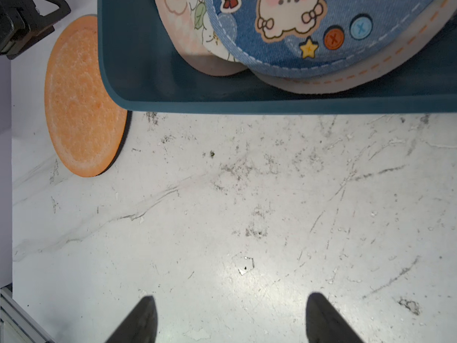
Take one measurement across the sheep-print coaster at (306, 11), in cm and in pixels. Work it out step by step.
Real size ≈ 15.1 cm
Opposite edges: (208, 13), (420, 13)
Apparent size = 420 − 208 = 212 px
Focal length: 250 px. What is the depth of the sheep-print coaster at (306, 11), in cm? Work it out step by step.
Distance from the camera = focal length × real size ÷ apparent size = 250 × 15.1 ÷ 212 = 17.8 cm
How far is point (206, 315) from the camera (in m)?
0.276
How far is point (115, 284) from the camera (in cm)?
35.6
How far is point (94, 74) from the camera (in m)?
0.349
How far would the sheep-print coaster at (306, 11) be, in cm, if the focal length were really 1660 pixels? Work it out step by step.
Distance from the camera = focal length × real size ÷ apparent size = 1660 × 15.1 ÷ 212 = 118.2 cm
